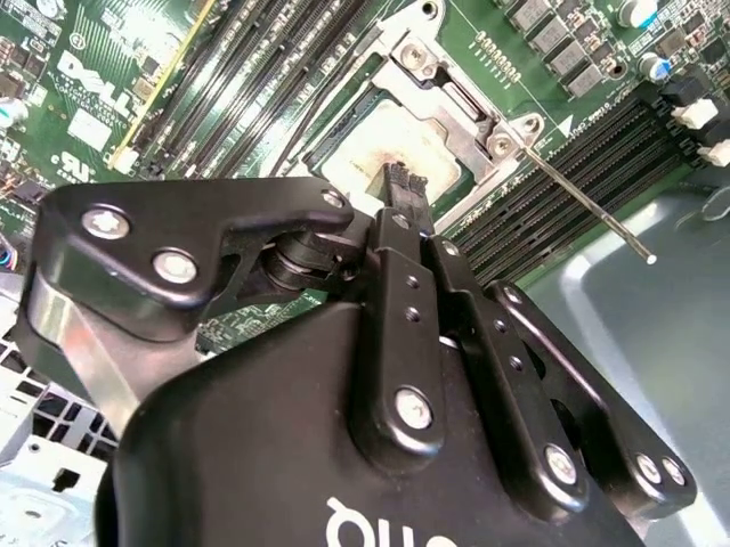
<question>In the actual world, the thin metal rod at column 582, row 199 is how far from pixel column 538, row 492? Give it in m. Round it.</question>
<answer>0.10</answer>
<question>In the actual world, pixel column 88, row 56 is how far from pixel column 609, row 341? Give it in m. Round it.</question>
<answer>0.22</answer>
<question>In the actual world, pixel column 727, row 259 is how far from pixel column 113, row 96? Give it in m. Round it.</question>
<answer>0.23</answer>
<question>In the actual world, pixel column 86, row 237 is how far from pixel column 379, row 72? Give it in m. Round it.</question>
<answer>0.12</answer>
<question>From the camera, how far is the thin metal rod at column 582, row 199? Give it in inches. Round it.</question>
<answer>5</answer>
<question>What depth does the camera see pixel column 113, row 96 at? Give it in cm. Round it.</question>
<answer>17</answer>
